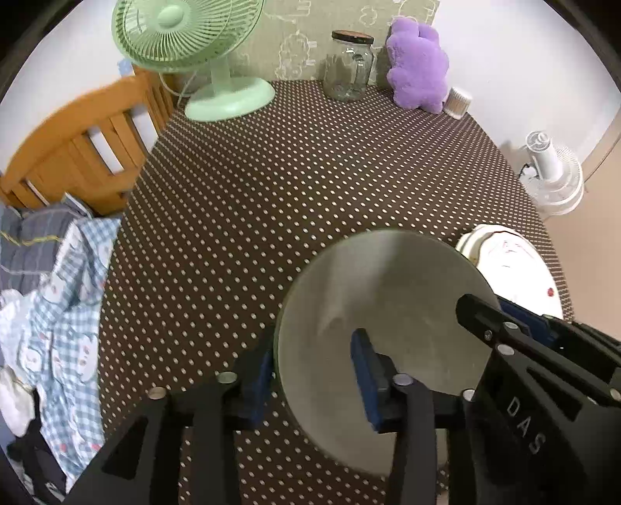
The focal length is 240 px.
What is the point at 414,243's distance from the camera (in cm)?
12.5

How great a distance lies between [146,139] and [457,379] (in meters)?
0.73

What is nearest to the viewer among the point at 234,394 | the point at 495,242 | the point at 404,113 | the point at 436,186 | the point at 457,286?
the point at 234,394

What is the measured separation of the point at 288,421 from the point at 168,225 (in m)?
0.23

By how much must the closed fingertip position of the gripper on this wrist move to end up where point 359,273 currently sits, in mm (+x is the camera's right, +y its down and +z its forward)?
(26, -33, 1)

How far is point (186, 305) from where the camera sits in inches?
7.76

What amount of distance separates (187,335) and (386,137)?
373mm

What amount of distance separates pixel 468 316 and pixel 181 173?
1.102ft

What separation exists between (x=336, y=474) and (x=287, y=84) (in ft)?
1.98

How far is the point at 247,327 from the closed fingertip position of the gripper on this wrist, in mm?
87

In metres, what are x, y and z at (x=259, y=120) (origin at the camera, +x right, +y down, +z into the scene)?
(-0.086, -0.238, 0.317)

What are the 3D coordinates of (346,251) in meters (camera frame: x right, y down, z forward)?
(0.017, -0.010, 0.123)

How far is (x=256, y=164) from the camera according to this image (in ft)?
0.89

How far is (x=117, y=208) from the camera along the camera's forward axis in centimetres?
60.3

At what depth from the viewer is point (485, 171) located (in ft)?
1.05

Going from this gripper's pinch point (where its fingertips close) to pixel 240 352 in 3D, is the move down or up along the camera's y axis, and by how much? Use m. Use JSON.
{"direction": "down", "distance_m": 0.034}

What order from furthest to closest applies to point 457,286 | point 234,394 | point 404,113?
1. point 404,113
2. point 457,286
3. point 234,394

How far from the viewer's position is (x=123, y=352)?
0.17 meters

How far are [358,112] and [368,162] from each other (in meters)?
0.14

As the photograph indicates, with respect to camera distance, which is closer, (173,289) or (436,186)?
(173,289)

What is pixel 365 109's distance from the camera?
0.35 m

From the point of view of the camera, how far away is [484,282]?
110 millimetres

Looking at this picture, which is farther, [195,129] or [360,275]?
[195,129]

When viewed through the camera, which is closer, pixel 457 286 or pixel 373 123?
pixel 457 286

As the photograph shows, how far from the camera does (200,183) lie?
255 mm

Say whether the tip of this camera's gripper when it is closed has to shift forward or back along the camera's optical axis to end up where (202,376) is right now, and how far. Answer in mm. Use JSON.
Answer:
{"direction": "forward", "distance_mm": 44}

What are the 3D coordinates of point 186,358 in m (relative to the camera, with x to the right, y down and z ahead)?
(-0.111, 0.077, 0.179)
